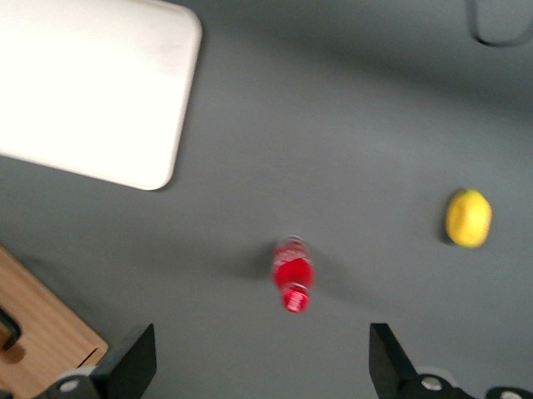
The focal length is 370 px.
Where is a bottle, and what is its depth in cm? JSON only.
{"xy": [293, 273], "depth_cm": 44.5}
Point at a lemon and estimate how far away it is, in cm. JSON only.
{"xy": [469, 217], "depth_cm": 52.6}
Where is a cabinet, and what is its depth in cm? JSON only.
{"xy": [30, 309], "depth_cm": 54.5}
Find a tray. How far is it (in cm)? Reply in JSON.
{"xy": [153, 93], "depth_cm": 54.2}
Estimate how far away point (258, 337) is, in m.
0.61
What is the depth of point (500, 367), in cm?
62.5
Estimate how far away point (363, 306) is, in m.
0.60
